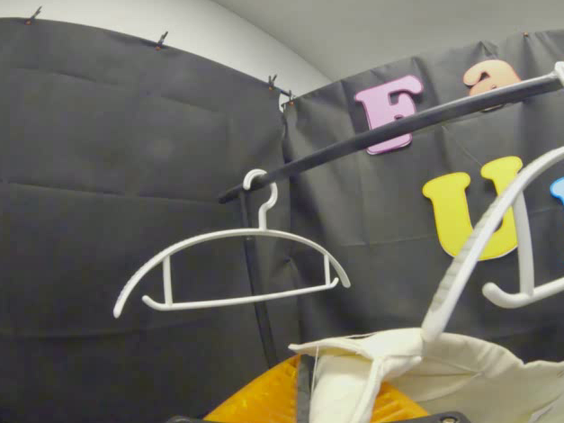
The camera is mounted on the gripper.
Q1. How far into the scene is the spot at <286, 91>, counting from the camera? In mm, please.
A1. ~1507 millimetres.

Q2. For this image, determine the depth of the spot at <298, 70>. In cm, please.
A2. ~238.7 centimetres.

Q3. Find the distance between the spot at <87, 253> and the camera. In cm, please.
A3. ~60.3 centimetres.

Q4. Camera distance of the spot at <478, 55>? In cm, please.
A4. ~82.7 centimetres.

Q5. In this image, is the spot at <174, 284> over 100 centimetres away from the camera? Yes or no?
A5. No.

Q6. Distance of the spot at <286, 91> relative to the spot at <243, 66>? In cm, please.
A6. ~59.4 centimetres.

